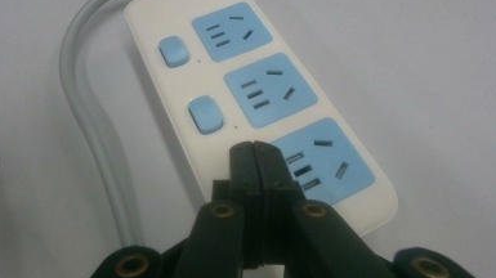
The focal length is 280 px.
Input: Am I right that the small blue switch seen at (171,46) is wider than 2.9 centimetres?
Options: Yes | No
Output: No
